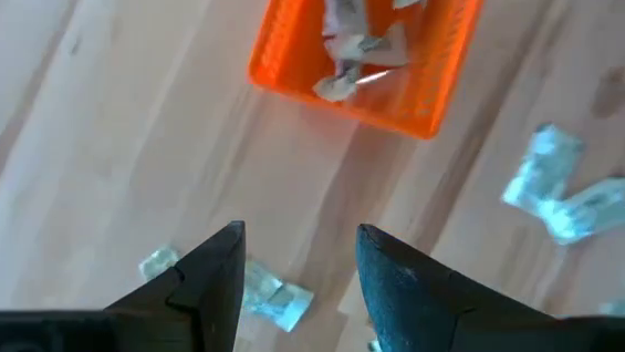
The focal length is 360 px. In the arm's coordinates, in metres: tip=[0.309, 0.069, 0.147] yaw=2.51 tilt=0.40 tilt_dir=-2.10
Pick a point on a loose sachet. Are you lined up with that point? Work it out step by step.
Loose sachet: at (273, 294)
Going straight down, the gripper lands at: (297, 217)
Error right in the image: about -0.017 m
Error up in the image: about -0.056 m
Image right, in the arm's axes = (cos(yaw), sin(yaw)) = (cos(2.51), sin(2.51)) = (-0.807, 0.590)
Image up, in the arm's axes = (-sin(yaw), cos(yaw)) = (-0.590, -0.807)
Move = error right * image right + error up * image up = -0.017 * (-0.807, 0.590) + (-0.056) * (-0.590, -0.807) = (0.047, 0.035) m
New position = tip + move = (0.309, 0.069) + (0.047, 0.035) = (0.356, 0.104) m
Distance to move = sqrt(0.047^2 + 0.035^2) = 0.059 m
Lined up (within 0.02 m)? 0.059 >= 0.02, so no
